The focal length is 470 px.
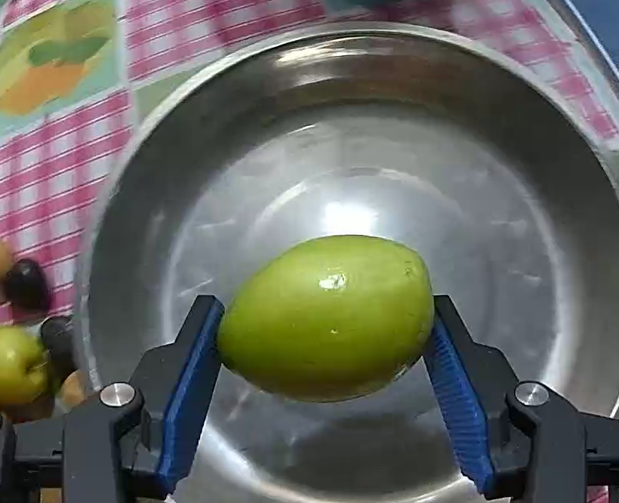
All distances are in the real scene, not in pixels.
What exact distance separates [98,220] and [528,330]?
19.2cm

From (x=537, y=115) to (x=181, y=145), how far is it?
0.539ft

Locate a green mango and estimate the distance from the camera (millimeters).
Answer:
[327,319], 93 millimeters

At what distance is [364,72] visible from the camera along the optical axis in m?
0.207

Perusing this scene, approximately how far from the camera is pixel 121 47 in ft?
0.848

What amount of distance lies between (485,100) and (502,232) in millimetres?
61

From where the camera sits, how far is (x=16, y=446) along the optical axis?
6.6 cm

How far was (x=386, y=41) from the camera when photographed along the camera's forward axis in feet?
0.643

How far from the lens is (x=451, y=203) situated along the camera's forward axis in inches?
8.00

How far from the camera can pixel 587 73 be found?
0.211m

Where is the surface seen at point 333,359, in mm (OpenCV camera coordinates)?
(5, 22, 93)

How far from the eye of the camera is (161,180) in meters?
0.206

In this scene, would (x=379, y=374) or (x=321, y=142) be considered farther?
(x=321, y=142)

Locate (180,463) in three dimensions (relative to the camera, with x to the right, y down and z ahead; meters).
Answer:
(-0.022, 0.037, 0.072)

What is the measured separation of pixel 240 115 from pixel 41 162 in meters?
0.134

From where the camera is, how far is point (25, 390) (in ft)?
0.585

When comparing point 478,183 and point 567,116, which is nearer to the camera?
point 567,116

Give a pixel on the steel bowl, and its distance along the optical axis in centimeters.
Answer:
(586, 198), 17.3 centimeters
